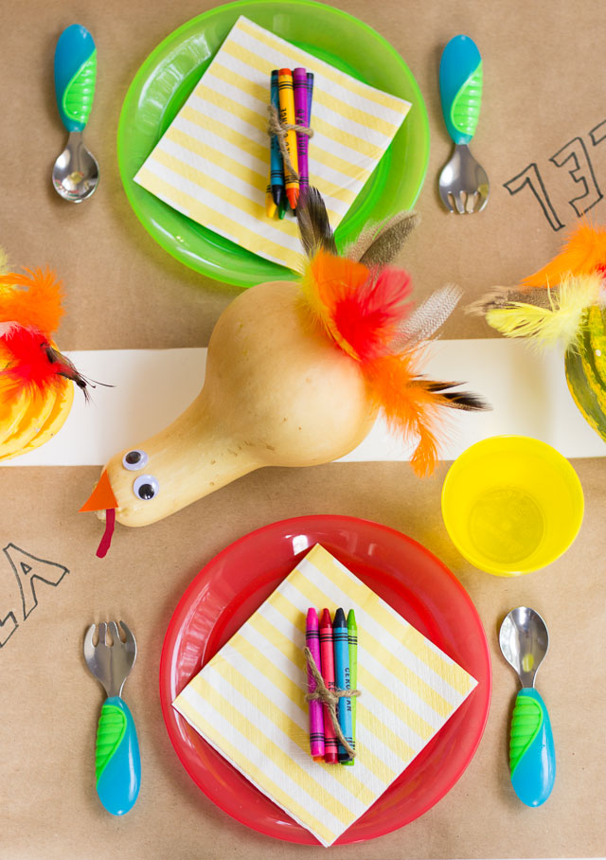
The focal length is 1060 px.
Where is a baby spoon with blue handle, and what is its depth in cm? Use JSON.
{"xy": [529, 707], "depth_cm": 66.1}
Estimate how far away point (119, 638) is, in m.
0.673
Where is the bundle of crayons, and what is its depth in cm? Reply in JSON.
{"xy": [335, 676], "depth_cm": 64.2}
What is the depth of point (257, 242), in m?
0.687
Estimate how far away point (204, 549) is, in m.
0.684
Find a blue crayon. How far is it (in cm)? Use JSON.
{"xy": [342, 677], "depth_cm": 64.0}
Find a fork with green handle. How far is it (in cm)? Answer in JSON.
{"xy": [115, 718], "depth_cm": 66.0}
